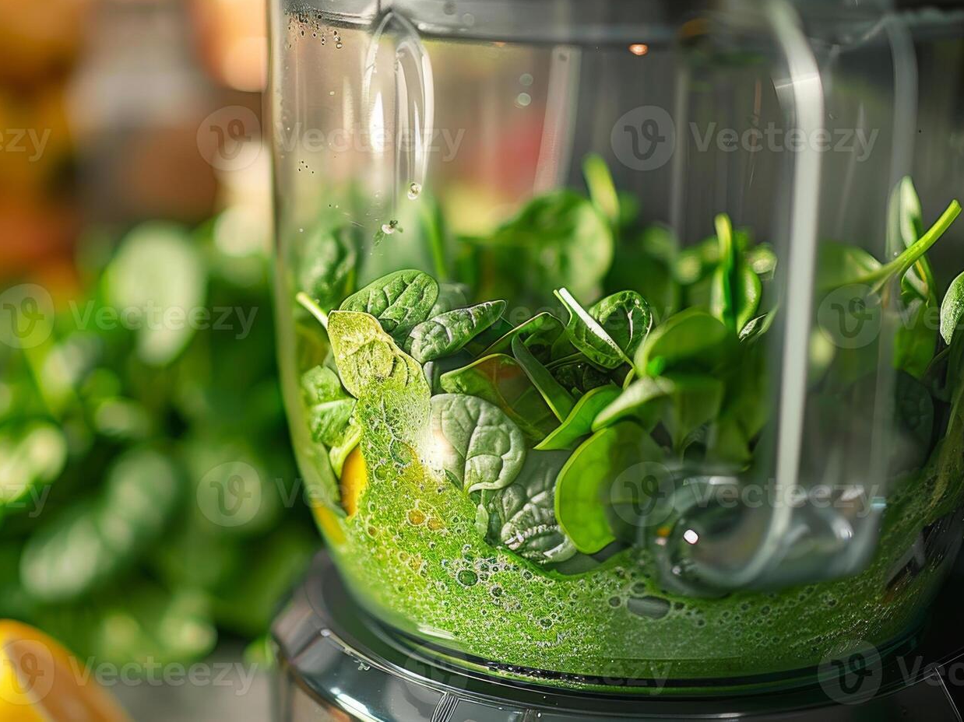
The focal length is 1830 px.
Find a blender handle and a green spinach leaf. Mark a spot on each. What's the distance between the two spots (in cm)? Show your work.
Blender handle: at (779, 520), depth: about 38.2 cm
Green spinach leaf: at (599, 482), depth: about 38.6 cm
Gap across the image: about 3.8 cm
Depth gap = 38.6 - 38.2 = 0.4 cm
Straight-line distance = sqrt(gap across the image^2 + depth gap^2) = sqrt(3.8^2 + 0.4^2) = 3.8 cm
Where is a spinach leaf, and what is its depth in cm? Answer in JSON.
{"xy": [103, 529], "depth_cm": 55.5}
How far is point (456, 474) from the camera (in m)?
0.40
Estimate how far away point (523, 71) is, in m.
0.56
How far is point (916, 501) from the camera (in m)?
0.41
